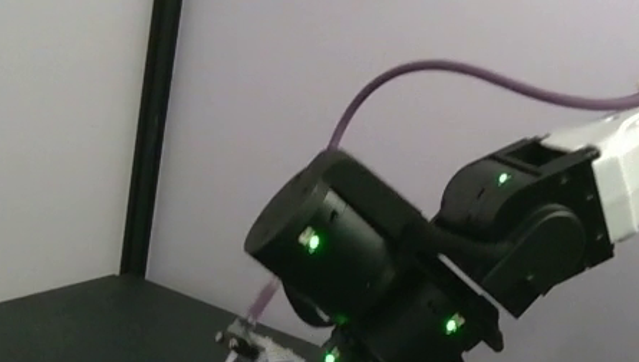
Report the depth value at the spot at 36,25. Answer in millimeters.
Answer:
781 millimetres
Which has the larger depth value, the spot at 135,157 or the spot at 42,168?
Answer:
the spot at 135,157
Please report the distance between the lens and the spot at 89,28. Answer in millimeters.
Answer:
852 millimetres
What's the camera depth reading for the spot at 79,40, in millimeters?
Answer:
841 millimetres
What's the distance from my viewpoint to the spot at 378,219, in millimeters?
Answer:
292 millimetres
How far is the spot at 109,55 from where the picture was taken, in millimeters?
Answer:
891 millimetres
How far would I have to move to get from the spot at 378,219 to the spot at 89,28 in a straight line, in millimeters?
Answer:
679 millimetres
